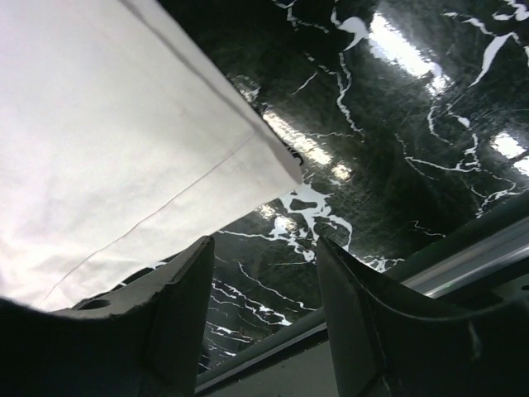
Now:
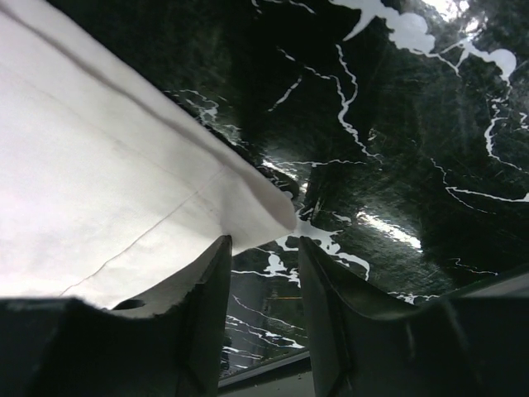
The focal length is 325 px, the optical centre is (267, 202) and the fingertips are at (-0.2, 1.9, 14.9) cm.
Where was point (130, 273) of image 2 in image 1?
[157, 234]
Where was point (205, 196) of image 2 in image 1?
[238, 157]
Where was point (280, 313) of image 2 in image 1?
[276, 281]
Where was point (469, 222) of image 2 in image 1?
[422, 188]
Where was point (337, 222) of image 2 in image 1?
[330, 186]
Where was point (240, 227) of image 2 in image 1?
[260, 184]
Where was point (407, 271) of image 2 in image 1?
[379, 234]
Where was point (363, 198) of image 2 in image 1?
[349, 165]
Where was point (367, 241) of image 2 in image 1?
[351, 204]
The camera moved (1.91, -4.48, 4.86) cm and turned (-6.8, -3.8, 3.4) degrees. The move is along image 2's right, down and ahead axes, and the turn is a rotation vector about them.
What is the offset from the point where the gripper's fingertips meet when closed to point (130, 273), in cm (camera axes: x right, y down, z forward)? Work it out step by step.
Same point in image 1: (157, 234)
Lens distortion: small
With the camera's turn undone = (157, 234) rotated by (6.8, 3.8, -3.4) degrees = (182, 201)
Disparity in y = 201 − 273 = -72 px
Pixels from centre = 201 − 202 = -1 px
Depth = (focal length × move down − pixels from centre × move ahead) / disparity = (325 × (-4.48) − (-1) × 4.86) / (-72) = (-1456 − (-4.86)) / (-72) = -1451.14 / (-72) = 20.2 cm
Right of the camera ≈ -8.7 cm
Down from the camera ≈ 4.5 cm
From the fingertips = (right, down, depth) − fingertips = (-8.7, 4.5, 20.2) − (-0.2, 1.9, 14.9) = (-8.5, 2.6, 5.3) cm
Would closing now pinch that exact spot? no
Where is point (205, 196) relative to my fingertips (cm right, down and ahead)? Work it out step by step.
Same point in image 1: (238, 157)
Lens distortion: small
With the camera's turn undone = (238, 157) rotated by (6.8, 3.8, -3.4) degrees = (255, 118)
Disparity in y = 118 − 196 = -78 px
Pixels from centre = 118 − 202 = -84 px
Depth = (focal length × move down − pixels from centre × move ahead) / disparity = (325 × (-4.48) − (-84) × 4.86) / (-78) = (-1456 − (-408.24)) / (-78) = -1047.76 / (-78) = 13.4 cm
Right of the camera = (x − centre x) × depth / focal length = (205 − 267) × 13.4 / 325 = -2.6 cm
Down from the camera = (y − centre y) × depth / focal length = (196 − 202) × 13.4 / 325 = -0.2 cm
From the fingertips = (right, down, depth) − fingertips = (-2.6, -0.2, 13.4) − (-0.2, 1.9, 14.9) = (-2.4, -2.1, -1.5) cm
Would closing now pinch that exact spot? no
